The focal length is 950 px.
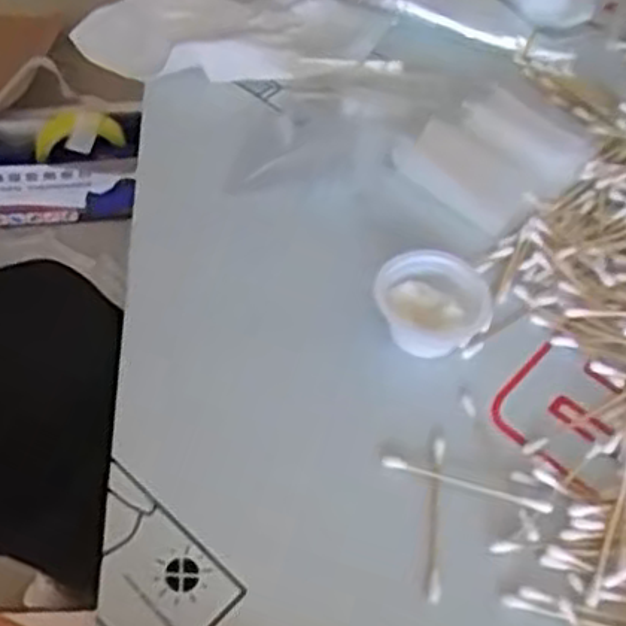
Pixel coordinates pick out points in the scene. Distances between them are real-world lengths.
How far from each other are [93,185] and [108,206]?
0.107 ft

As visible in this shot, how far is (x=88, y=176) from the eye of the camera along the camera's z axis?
1032 mm

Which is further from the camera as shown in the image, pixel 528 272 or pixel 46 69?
pixel 46 69

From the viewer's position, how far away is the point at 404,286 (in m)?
0.470

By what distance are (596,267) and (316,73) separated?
0.201 metres

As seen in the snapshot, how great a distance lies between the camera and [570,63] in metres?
0.614

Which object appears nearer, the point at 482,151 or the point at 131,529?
the point at 131,529

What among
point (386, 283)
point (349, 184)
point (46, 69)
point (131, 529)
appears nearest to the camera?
point (131, 529)

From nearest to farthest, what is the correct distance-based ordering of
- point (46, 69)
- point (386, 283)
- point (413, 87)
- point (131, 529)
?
point (131, 529) → point (386, 283) → point (413, 87) → point (46, 69)

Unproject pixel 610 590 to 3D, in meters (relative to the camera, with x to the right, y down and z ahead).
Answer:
(0.117, 0.109, 0.406)

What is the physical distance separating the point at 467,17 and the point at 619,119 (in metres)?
0.129

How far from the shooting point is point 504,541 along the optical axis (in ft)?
1.360

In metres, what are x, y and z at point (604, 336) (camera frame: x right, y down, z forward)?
(0.140, 0.010, 0.477)

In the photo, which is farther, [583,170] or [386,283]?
[583,170]

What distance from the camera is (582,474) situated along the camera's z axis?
44.0 cm

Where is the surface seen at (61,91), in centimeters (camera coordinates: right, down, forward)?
(-30.9, -27.2, 112.6)

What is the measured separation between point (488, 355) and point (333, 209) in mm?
113

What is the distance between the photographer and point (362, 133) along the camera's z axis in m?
0.541

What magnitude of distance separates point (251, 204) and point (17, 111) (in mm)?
681

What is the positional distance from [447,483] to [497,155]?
0.197 meters

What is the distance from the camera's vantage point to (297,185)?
524 mm

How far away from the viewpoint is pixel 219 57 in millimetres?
565

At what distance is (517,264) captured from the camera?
1.659 ft
